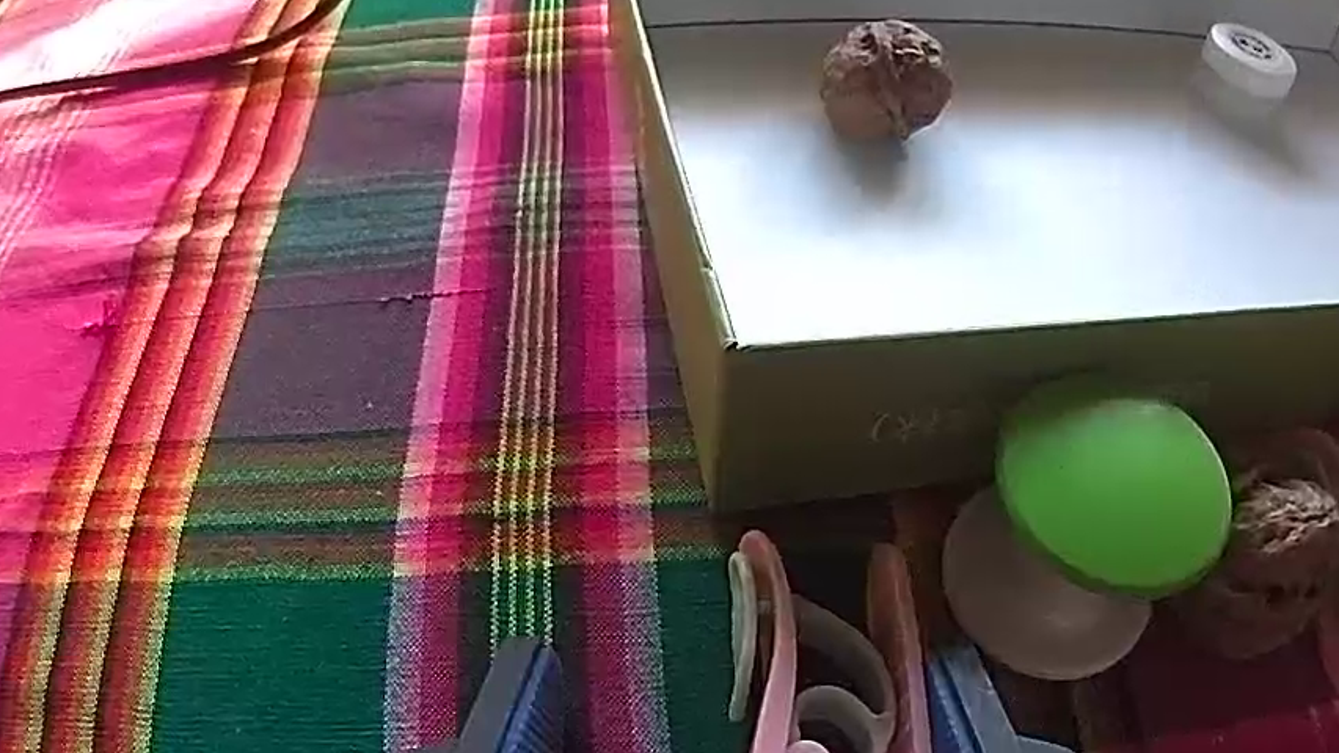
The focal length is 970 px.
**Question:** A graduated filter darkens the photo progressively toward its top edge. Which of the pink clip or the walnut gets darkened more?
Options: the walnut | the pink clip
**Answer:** the walnut

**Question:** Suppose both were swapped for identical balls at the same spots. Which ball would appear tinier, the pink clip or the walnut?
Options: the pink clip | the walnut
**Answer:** the walnut

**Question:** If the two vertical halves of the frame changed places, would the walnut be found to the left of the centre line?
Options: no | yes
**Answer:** yes

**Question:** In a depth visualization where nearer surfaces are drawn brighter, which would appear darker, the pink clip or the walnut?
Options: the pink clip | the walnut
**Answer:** the walnut

